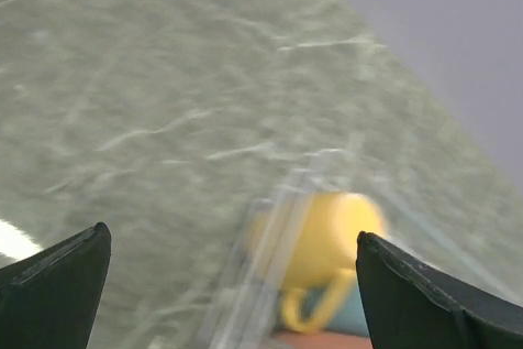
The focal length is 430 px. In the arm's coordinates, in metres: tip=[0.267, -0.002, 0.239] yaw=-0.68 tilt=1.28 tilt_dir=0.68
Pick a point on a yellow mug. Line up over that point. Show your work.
Yellow mug: pixel (322, 252)
Going straight down, the gripper lands at: (76, 289)
Offset right in the image ≈ 0.150 m
Offset up in the image ≈ 0.029 m
Image right, in the arm's axes = (cos(yaw), sin(yaw)) = (cos(-0.68), sin(-0.68)) = (0.778, -0.629)
Image up, in the arm's axes = (-sin(yaw), cos(yaw)) = (0.629, 0.778)
Move = offset right * image right + offset up * image up = 0.150 * (0.778, -0.629) + 0.029 * (0.629, 0.778) = (0.135, -0.072) m
New position = tip + move = (0.267, -0.002) + (0.135, -0.072) = (0.402, -0.074) m
Distance to move = sqrt(0.135^2 + (-0.072)^2) = 0.153 m
Already lined up (within 0.02 m)? 0.153 >= 0.02, so no
